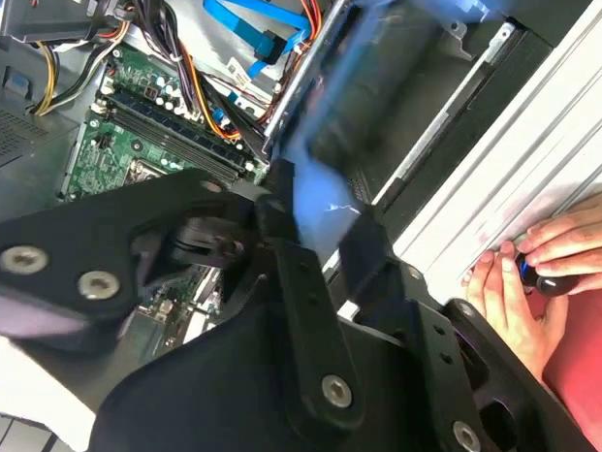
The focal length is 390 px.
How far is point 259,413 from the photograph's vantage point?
0.209ft

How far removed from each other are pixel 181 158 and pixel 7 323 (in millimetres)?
343

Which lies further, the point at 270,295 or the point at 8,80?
the point at 8,80

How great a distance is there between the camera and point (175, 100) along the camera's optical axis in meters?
0.354

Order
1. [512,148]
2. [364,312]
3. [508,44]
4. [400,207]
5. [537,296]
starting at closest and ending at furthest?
1. [364,312]
2. [508,44]
3. [400,207]
4. [512,148]
5. [537,296]

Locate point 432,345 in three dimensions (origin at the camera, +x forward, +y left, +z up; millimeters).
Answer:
(87, -30, -27)

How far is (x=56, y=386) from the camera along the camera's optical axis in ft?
0.199

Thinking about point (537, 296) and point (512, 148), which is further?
point (537, 296)

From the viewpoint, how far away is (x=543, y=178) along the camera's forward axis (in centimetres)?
41.5

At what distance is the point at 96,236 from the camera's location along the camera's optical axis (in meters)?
0.076

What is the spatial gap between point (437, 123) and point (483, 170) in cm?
22.8

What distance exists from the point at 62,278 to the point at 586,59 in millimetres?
456

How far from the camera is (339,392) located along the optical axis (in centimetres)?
6.8

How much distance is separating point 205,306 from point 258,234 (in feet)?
1.311

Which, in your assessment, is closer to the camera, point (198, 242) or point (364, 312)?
point (198, 242)

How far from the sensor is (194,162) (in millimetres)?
382

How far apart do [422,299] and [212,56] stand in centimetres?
32.4

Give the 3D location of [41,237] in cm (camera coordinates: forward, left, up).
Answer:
(6.9, 4.8, -0.2)

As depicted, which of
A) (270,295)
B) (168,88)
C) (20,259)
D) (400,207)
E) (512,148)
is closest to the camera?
(20,259)

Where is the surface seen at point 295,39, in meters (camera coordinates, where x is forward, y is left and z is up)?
(0.284, 0.004, 0.139)

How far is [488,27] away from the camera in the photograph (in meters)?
0.192

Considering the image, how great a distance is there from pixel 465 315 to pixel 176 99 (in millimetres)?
323

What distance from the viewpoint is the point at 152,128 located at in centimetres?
36.4
